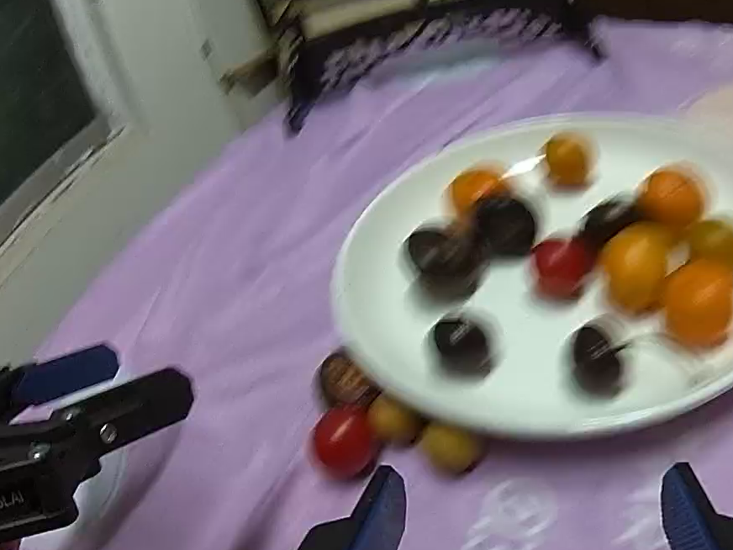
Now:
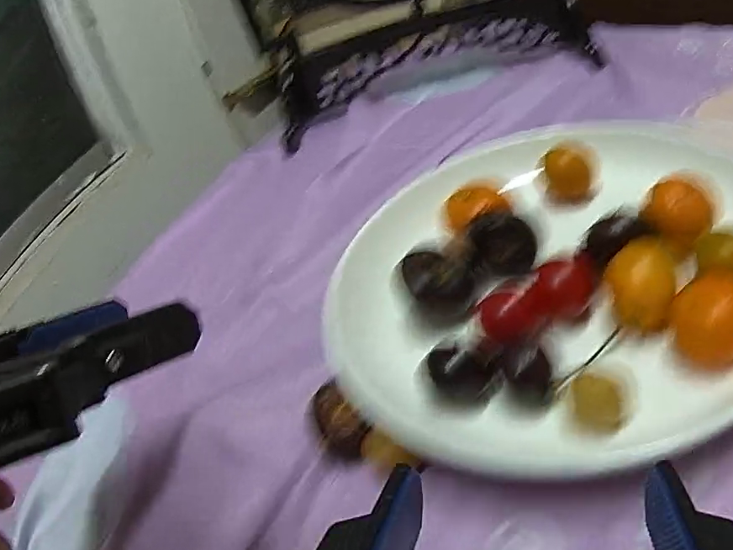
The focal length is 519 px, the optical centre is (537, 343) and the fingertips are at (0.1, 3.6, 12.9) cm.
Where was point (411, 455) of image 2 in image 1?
[416, 417]
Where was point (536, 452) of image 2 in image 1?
[535, 416]
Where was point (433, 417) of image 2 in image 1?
[438, 383]
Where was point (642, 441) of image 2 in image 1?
[634, 408]
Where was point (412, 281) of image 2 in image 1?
[418, 256]
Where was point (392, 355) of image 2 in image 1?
[399, 325]
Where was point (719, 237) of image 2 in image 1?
[709, 225]
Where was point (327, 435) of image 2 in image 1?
[335, 399]
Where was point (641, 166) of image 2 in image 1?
[638, 157]
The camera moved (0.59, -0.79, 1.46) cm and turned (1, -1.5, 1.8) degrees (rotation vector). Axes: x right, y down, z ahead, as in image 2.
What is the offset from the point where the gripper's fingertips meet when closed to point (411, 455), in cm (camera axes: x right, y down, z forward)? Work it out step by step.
In image 1: (416, 417)
Lens distortion: small
Without the rotation = (416, 417) rotated by (-1, 1.5, -1.8) degrees = (432, 429)
Shift in y = 429 - 455 = -26 px
Pixels from centre = 429 - 343 = 86 px
Depth = (focal length * move down - pixels from centre * move ahead) / shift = (519 * (-0.79) - 86 * 1.46) / (-26) = (-410.01 - 125.56) / (-26) = -535.57 / (-26) = 20.6 cm
Right of the camera ~ -5.2 cm
Down from the camera ~ 4.6 cm
Offset = (right, down, depth) - fingertips = (-5.2, 4.6, 20.6) - (0.1, 3.6, 12.9) = (-5.3, 1.0, 7.7) cm
Between the fingers? no
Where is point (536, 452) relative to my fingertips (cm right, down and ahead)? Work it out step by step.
In image 1: (535, 416)
Lens distortion: small
Without the rotation = (535, 416) rotated by (-1, 1.5, -1.8) degrees = (551, 425)
Shift in y = 425 - 452 = -27 px
Pixels from centre = 425 - 343 = 82 px
Depth = (focal length * move down - pixels from centre * move ahead) / shift = (519 * (-0.79) - 82 * 1.46) / (-27) = (-410.01 - 119.72) / (-27) = -529.73 / (-27) = 19.6 cm
Right of the camera = (x - centre x) * depth / focal length = (536 - 537) * 19.6 / 519 = 0.0 cm
Down from the camera = (y - centre y) * depth / focal length = (452 - 343) * 19.6 / 519 = 4.1 cm
Offset = (right, down, depth) - fingertips = (0.0, 4.1, 19.6) - (0.1, 3.6, 12.9) = (-0.1, 0.5, 6.7) cm
Between the fingers? no
